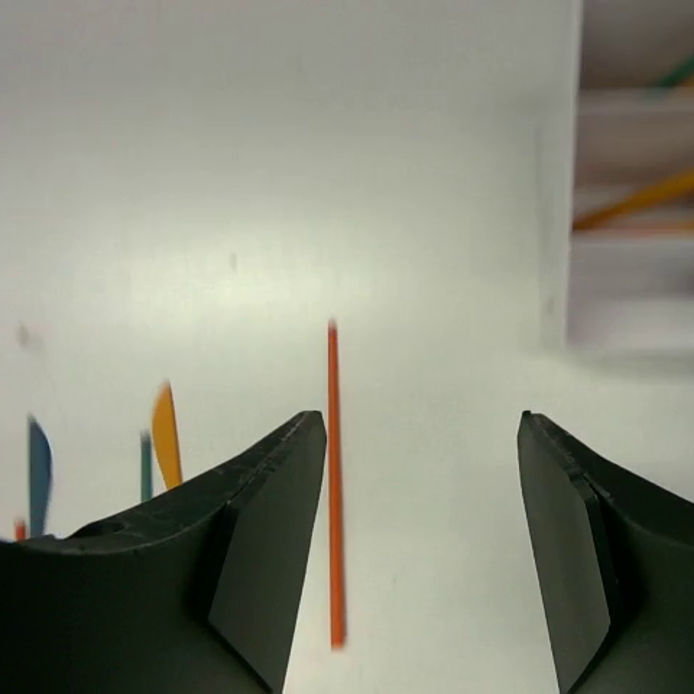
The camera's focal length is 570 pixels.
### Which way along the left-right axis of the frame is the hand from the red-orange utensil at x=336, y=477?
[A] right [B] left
[A]

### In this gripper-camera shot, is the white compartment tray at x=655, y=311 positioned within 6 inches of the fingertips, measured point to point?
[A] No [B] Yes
[A]

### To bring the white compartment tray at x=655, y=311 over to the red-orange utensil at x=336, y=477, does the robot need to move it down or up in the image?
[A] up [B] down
[B]

